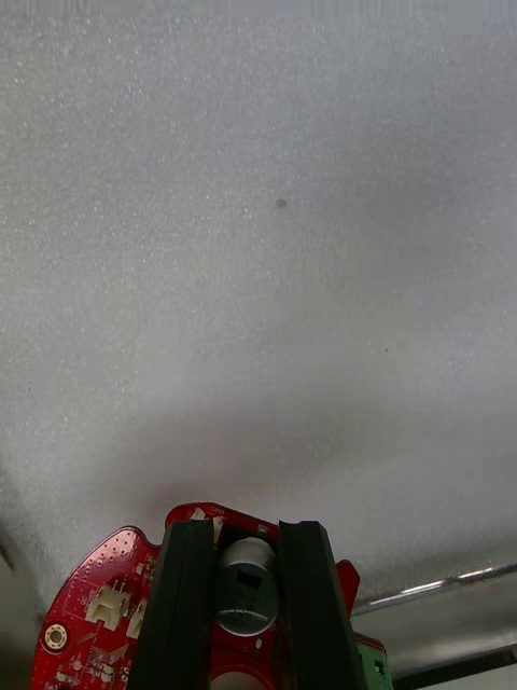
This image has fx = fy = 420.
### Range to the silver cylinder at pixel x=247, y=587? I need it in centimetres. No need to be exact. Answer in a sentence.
The silver cylinder at pixel x=247, y=587 is at a depth of 9 centimeters.

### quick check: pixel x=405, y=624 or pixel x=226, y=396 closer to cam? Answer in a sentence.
Looking at pixel x=405, y=624 and pixel x=226, y=396, the camera sits closer to pixel x=226, y=396.

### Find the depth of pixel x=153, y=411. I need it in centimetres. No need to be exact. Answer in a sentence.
Pixel x=153, y=411 sits 13 centimeters from the camera.

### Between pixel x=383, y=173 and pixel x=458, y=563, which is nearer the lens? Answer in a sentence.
Between pixel x=458, y=563 and pixel x=383, y=173, the one more in the foreground is pixel x=383, y=173.

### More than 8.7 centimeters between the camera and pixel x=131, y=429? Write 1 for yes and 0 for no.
1

